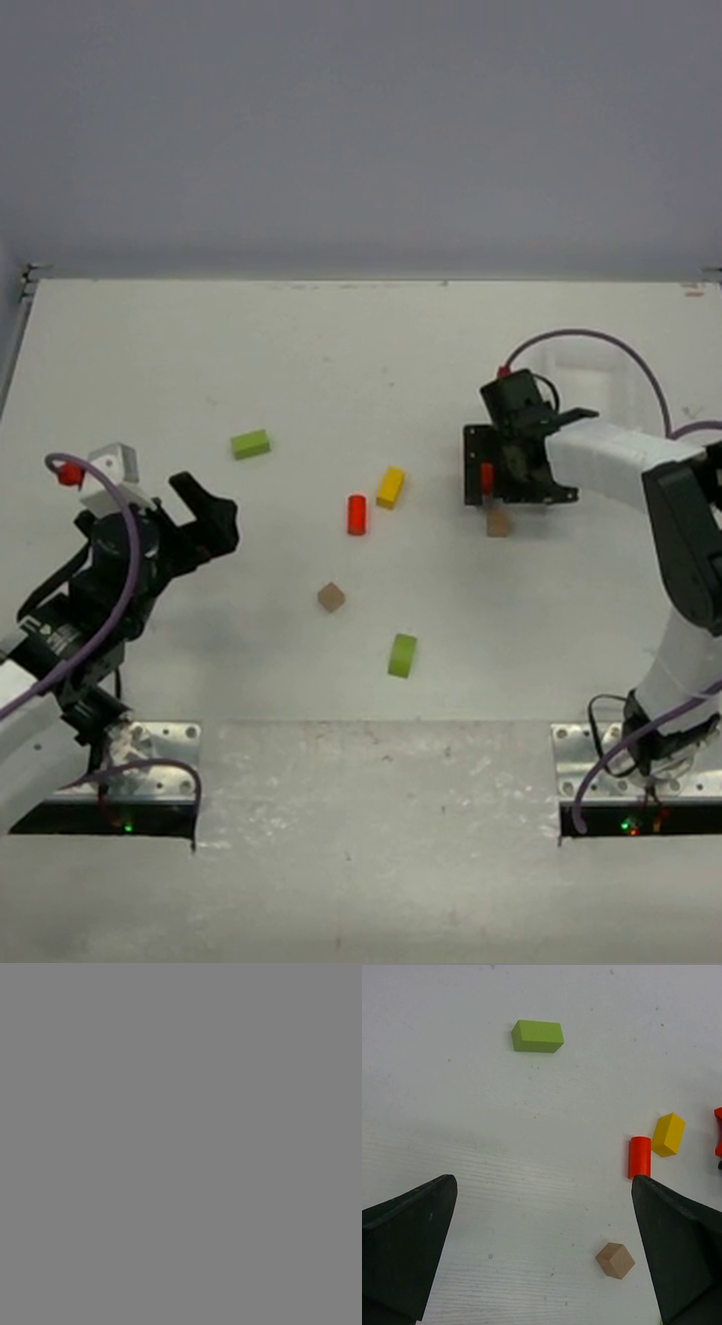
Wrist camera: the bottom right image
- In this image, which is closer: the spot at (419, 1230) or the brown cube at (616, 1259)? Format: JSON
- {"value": "spot at (419, 1230)"}
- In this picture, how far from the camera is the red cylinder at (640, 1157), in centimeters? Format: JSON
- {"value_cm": 33.1}
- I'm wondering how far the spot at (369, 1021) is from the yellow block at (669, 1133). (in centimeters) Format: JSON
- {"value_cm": 33.0}
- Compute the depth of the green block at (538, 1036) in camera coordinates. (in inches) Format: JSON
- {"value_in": 11.9}
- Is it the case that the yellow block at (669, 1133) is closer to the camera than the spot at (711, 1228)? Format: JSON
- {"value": false}
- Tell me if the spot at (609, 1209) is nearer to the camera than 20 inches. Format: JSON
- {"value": true}
